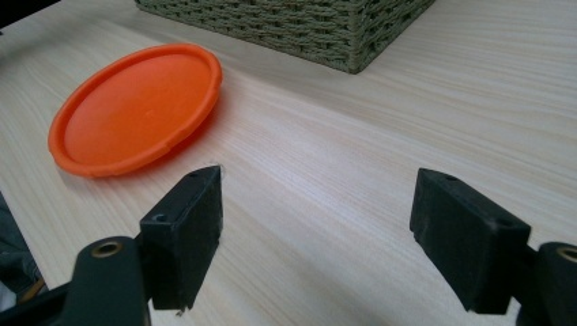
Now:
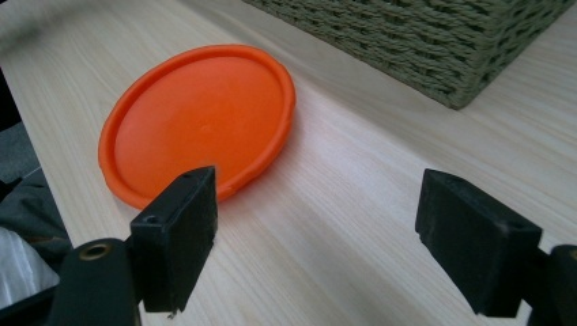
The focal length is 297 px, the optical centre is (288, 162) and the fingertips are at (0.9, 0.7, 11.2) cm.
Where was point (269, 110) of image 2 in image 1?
[202, 88]
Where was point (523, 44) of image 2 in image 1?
[399, 24]
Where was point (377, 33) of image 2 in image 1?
[286, 23]
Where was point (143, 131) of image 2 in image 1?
[92, 120]
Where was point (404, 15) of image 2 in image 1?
[300, 2]
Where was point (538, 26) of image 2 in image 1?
[406, 11]
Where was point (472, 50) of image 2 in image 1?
[348, 17]
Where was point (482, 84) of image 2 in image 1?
[372, 54]
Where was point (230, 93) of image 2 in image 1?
[169, 81]
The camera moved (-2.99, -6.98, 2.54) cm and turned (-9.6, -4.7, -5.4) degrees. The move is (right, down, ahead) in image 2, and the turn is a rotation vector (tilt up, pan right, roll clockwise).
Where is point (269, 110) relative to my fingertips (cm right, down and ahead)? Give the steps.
In image 1: (202, 88)
Lens distortion: small
Without the rotation = (202, 88) rotated by (9.6, 4.7, 5.4) degrees = (234, 27)
Shift in y = 27 - 110 = -83 px
Pixels from centre = 27 - 162 = -135 px
Depth = (focal length · move down - pixels from centre · move ahead) / shift = (297 · (-6.98) - (-135) · 2.54) / (-83) = (-2073.06 - (-342.9)) / (-83) = -1730.16 / (-83) = 20.8 cm
Right of the camera = (x - centre x) · depth / focal length = (269 - 288) · 20.8 / 297 = -1.3 cm
Down from the camera = (y - centre y) · depth / focal length = (110 - 162) · 20.8 / 297 = -3.6 cm
From the fingertips = (right, down, depth) - fingertips = (-1.3, -3.6, 20.8) - (0.9, 0.7, 11.2) = (-2.2, -4.3, 9.6) cm
If I closed now, would that point be between the fingertips? no
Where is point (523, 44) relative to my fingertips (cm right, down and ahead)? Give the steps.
In image 1: (399, 24)
Lens distortion: small
Without the rotation = (399, 24) rotated by (9.6, 4.7, 5.4) degrees = (458, -35)
Shift in y = -35 - 44 = -79 px
Pixels from centre = -35 - 162 = -197 px
Depth = (focal length · move down - pixels from centre · move ahead) / shift = (297 · (-6.98) - (-197) · 2.54) / (-79) = (-2073.06 - (-500.38)) / (-79) = -1572.68 / (-79) = 19.9 cm
Right of the camera ≈ 15.9 cm
Down from the camera ≈ -8.1 cm
From the fingertips = (right, down, depth) - fingertips = (15.9, -8.1, 19.9) - (0.9, 0.7, 11.2) = (15.0, -8.8, 8.7) cm
If I closed now, would that point be between the fingertips? no
